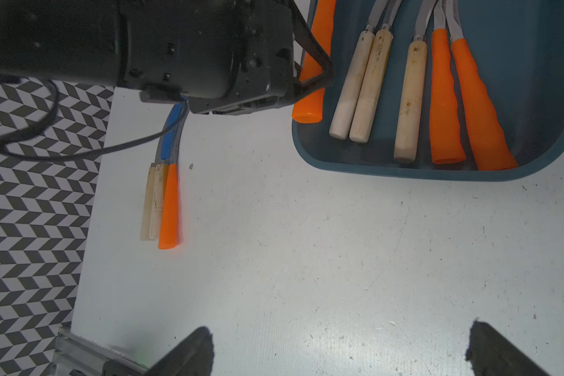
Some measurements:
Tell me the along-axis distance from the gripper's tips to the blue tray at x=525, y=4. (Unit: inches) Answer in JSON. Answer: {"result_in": 9.7}
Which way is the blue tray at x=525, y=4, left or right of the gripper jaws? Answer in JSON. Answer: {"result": "right"}
